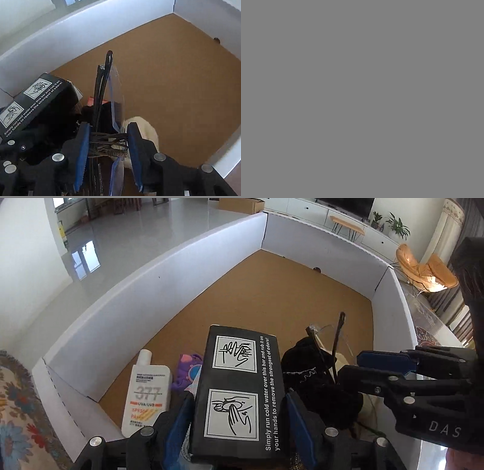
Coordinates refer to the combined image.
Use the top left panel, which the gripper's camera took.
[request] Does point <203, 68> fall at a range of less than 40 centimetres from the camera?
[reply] Yep.
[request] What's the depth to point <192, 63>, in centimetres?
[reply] 25.4
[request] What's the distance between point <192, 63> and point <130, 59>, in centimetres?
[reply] 11.2
